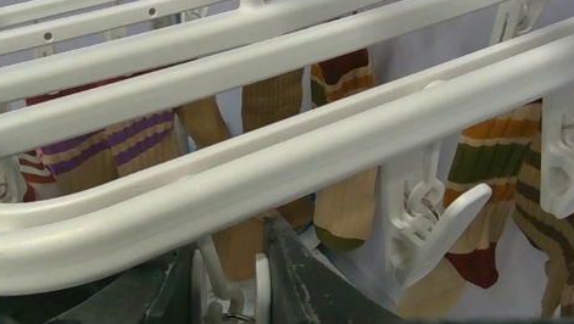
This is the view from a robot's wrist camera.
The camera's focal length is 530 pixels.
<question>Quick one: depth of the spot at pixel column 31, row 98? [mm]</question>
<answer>Approximately 188 millimetres.</answer>
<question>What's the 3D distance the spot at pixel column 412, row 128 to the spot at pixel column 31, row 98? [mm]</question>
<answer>Looks like 137 millimetres.</answer>
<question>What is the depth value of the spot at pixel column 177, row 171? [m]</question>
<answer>It's roughly 0.118 metres from the lens.</answer>
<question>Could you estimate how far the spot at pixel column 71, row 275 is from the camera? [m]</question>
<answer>Depth: 0.102 metres.</answer>
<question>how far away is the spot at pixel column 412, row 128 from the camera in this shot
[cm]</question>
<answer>Its depth is about 14.1 centimetres.</answer>
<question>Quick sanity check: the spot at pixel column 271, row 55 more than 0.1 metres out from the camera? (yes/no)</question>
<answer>yes</answer>
